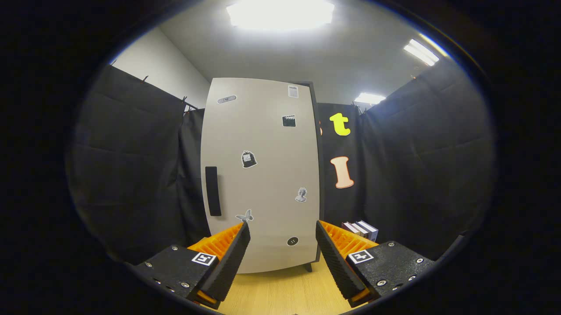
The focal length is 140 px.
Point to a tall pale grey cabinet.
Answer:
(263,175)

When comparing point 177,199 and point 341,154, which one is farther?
point 341,154

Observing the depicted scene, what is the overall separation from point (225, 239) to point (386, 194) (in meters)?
1.12

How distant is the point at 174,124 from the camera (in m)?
0.83

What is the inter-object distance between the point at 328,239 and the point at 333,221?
109.3cm

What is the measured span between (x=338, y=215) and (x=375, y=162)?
570 mm

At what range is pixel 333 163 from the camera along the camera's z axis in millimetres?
1081

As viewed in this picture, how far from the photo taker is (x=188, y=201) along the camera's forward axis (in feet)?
2.68

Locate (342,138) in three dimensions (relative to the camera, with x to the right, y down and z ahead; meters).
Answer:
(0.481, -0.199, 1.104)

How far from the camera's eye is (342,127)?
111.3 centimetres

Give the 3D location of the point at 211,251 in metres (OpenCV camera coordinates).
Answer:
(-0.057, 0.084, 0.075)

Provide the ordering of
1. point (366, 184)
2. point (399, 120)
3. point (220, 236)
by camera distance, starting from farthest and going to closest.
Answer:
1. point (366, 184)
2. point (399, 120)
3. point (220, 236)

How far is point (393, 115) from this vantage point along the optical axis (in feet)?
2.47

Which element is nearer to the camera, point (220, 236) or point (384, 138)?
point (220, 236)

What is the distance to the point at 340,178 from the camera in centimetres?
105.2

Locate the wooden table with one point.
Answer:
[285, 293]

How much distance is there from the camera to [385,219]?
0.78 m

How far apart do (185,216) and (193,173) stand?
400 mm

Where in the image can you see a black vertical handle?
(213,191)

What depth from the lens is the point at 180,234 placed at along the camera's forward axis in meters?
0.66
